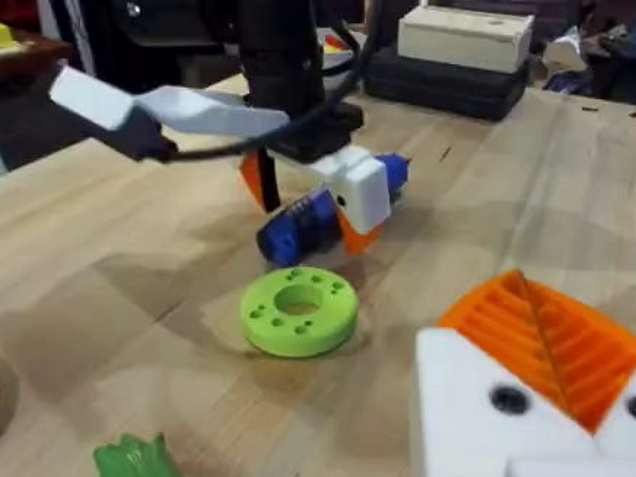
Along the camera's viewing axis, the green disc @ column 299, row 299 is 42.6 cm out.
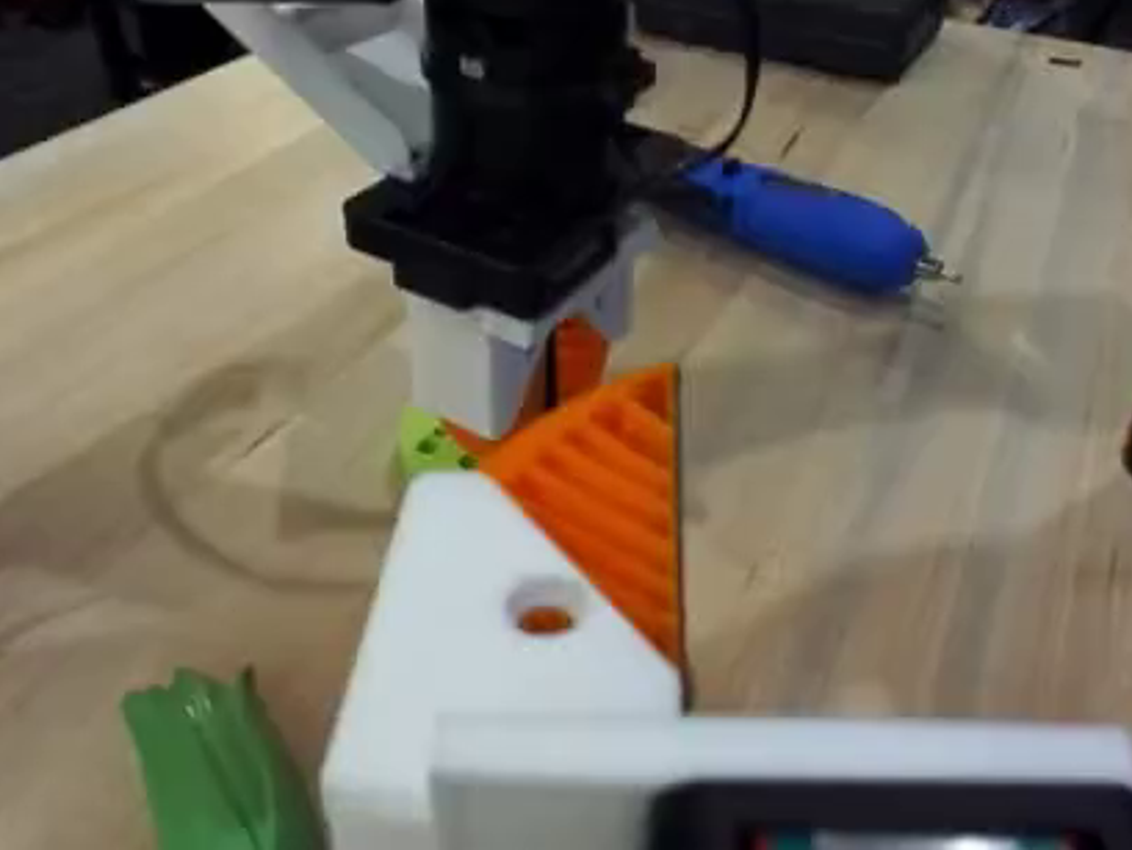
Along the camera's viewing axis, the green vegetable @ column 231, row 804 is 26.2 cm out.
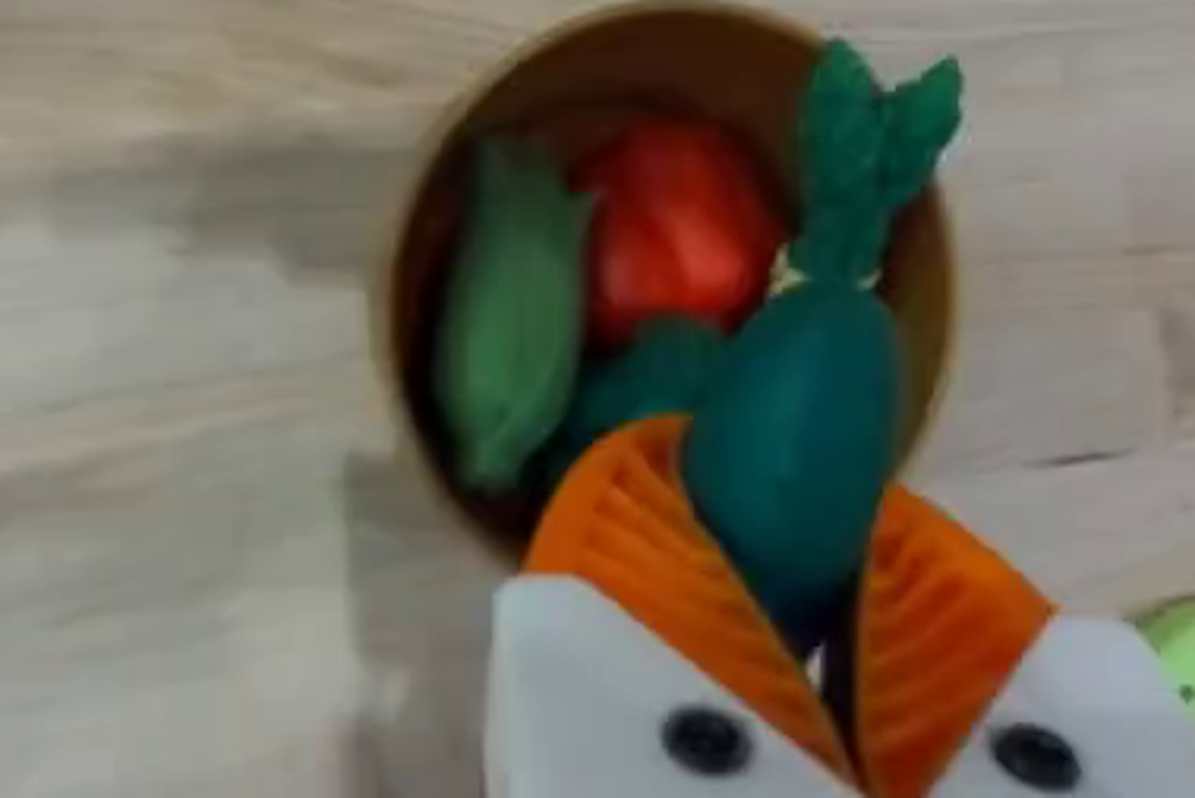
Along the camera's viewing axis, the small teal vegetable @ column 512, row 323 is 29.7 cm out.
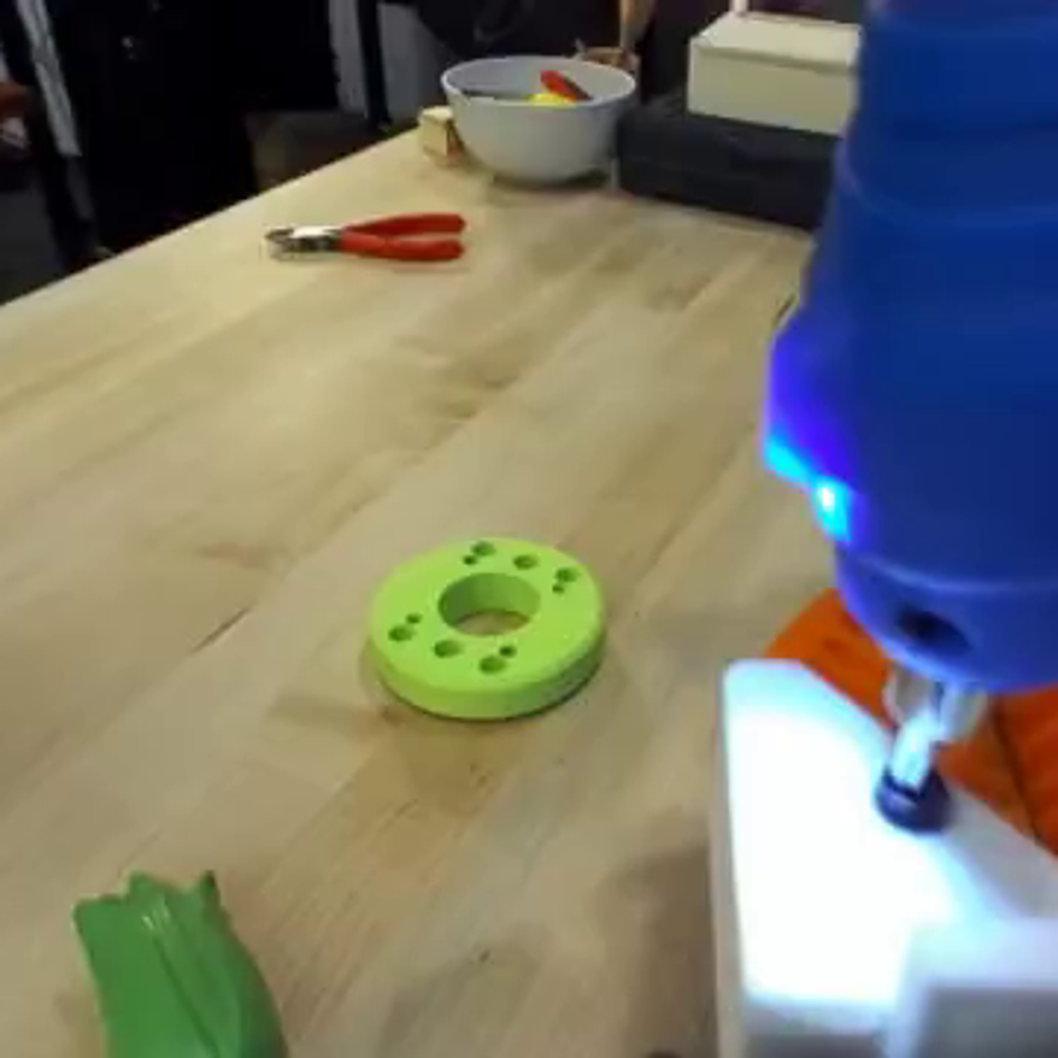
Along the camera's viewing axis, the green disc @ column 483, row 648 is 38.9 cm out.
